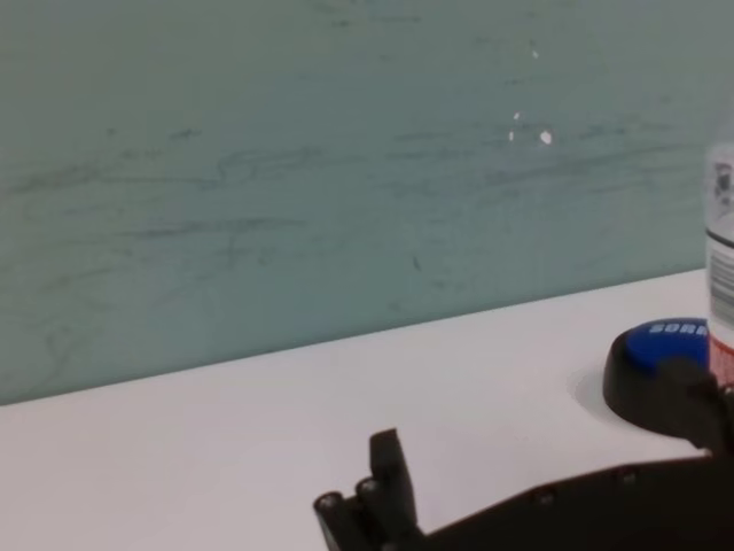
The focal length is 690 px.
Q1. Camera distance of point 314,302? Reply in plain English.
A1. Point 314,302 has a depth from the camera of 50.5 centimetres.

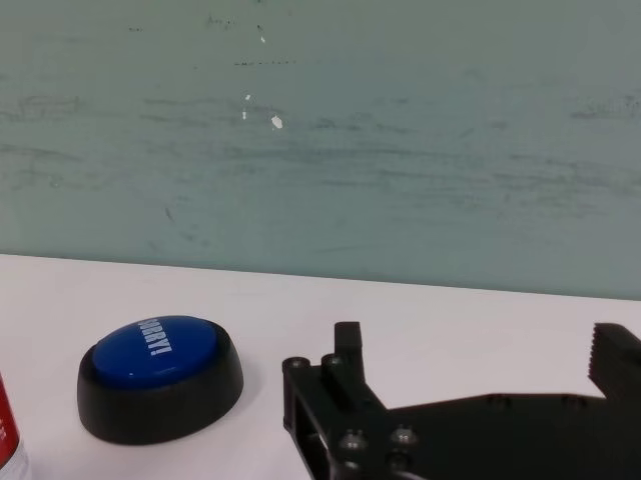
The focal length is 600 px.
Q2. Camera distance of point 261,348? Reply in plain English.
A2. Point 261,348 has a depth from the camera of 38.6 centimetres.

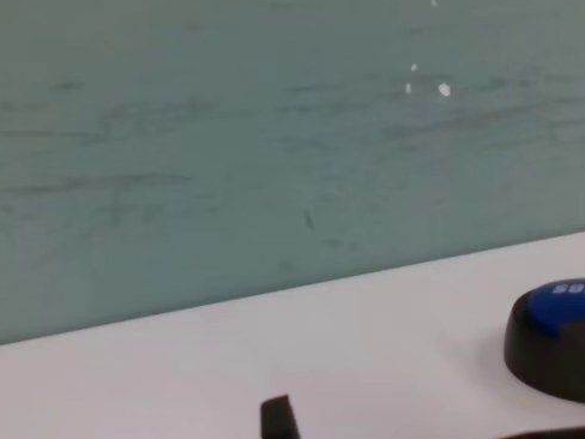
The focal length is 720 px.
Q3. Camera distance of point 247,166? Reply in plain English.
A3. Point 247,166 has a depth from the camera of 49.2 centimetres.

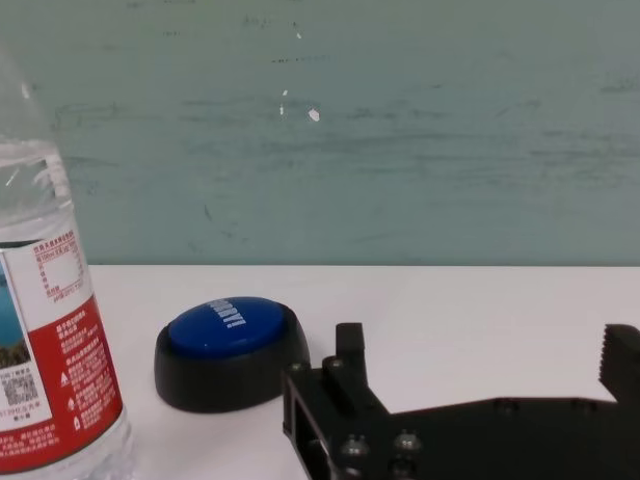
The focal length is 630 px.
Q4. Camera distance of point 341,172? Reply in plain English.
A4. Point 341,172 has a depth from the camera of 49.6 centimetres.

